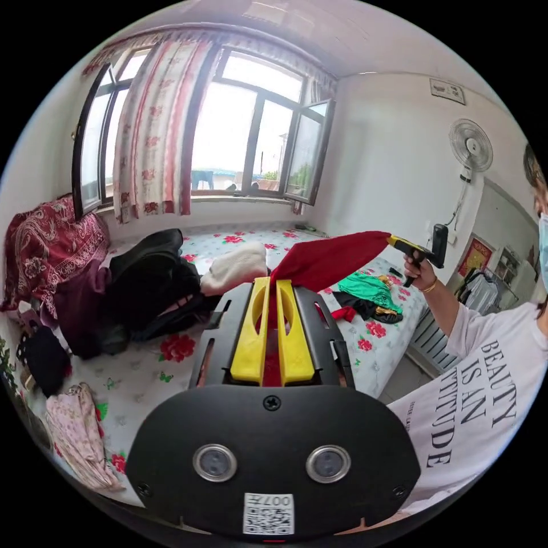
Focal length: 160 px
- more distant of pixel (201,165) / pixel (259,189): pixel (259,189)
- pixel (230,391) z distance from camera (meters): 0.05
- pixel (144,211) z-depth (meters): 1.22
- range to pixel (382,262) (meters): 1.75
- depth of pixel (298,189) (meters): 2.14
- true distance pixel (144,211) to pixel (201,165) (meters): 0.83
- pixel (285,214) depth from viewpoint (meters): 2.33
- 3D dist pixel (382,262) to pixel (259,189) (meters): 1.94
